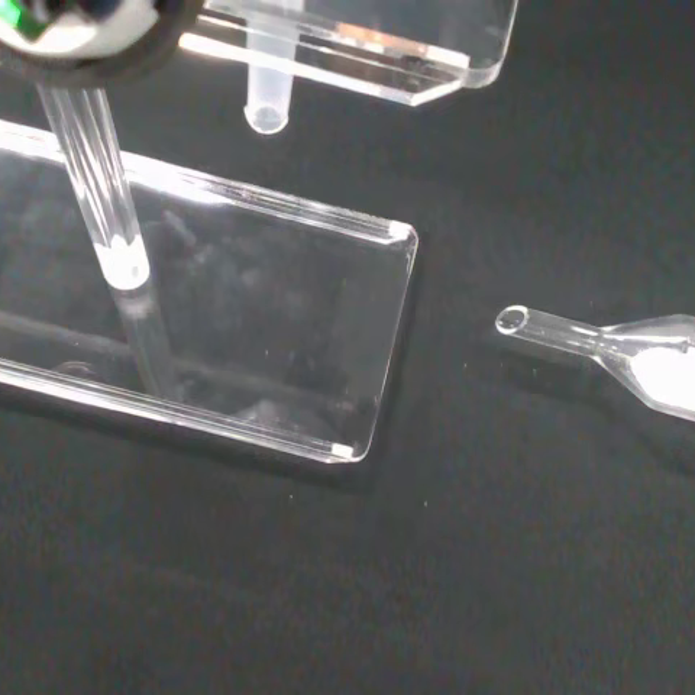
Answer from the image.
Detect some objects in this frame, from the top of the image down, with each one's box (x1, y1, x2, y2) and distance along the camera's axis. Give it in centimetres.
1. clear acrylic stand: [180, 0, 518, 135]; 14.4 cm
2. translucent plastic tube: [245, 0, 304, 135]; 14.8 cm

